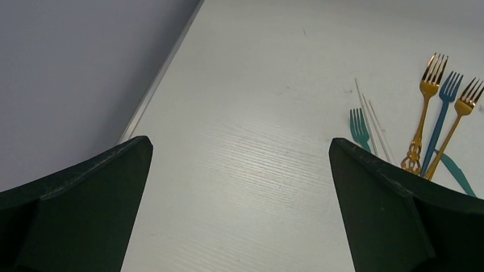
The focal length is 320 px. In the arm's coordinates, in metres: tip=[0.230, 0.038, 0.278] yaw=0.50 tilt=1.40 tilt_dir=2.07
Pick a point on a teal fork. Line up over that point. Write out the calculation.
Teal fork: at (357, 126)
Going straight down, the gripper lands at: (253, 230)
Offset right in the image ≈ 0.148 m
Offset up in the image ≈ 0.139 m
Image right, in the arm's axes = (cos(yaw), sin(yaw)) = (cos(0.50), sin(0.50)) = (0.878, 0.479)
Image up, in the arm's axes = (-sin(yaw), cos(yaw)) = (-0.479, 0.878)
Move = offset right × image right + offset up × image up = 0.148 × (0.878, 0.479) + 0.139 × (-0.479, 0.878) = (0.063, 0.193) m
Goal = tip + move = (0.230, 0.038) + (0.063, 0.193) = (0.293, 0.231) m
Distance to move = √(0.063² + 0.193²) = 0.203 m
Lined up to begin with (within 0.02 m)? 0.203 ≥ 0.02, so no
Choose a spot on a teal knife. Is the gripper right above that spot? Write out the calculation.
Teal knife: at (454, 170)
Going straight down, the gripper lands at: (253, 230)
Offset right in the image ≈ 0.266 m
Offset up in the image ≈ 0.072 m
Image right, in the arm's axes = (cos(yaw), sin(yaw)) = (cos(0.50), sin(0.50)) = (0.878, 0.479)
Image up, in the arm's axes = (-sin(yaw), cos(yaw)) = (-0.479, 0.878)
Move = offset right × image right + offset up × image up = 0.266 × (0.878, 0.479) + 0.072 × (-0.479, 0.878) = (0.199, 0.191) m
Goal = tip + move = (0.230, 0.038) + (0.199, 0.191) = (0.429, 0.229) m
Distance to move = √(0.199² + 0.191²) = 0.276 m
Lined up (within 0.02 m)? 0.276 ≥ 0.02, so no
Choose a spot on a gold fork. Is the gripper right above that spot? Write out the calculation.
Gold fork: at (429, 84)
Going straight down, the gripper lands at: (253, 230)
Offset right in the image ≈ 0.267 m
Offset up in the image ≈ 0.206 m
Image right, in the arm's axes = (cos(yaw), sin(yaw)) = (cos(0.50), sin(0.50)) = (0.878, 0.479)
Image up, in the arm's axes = (-sin(yaw), cos(yaw)) = (-0.479, 0.878)
Move = offset right × image right + offset up × image up = 0.267 × (0.878, 0.479) + 0.206 × (-0.479, 0.878) = (0.136, 0.309) m
Goal = tip + move = (0.230, 0.038) + (0.136, 0.309) = (0.366, 0.347) m
Distance to move = √(0.136² + 0.309²) = 0.338 m
Lined up (within 0.02 m)? 0.338 ≥ 0.02, so no
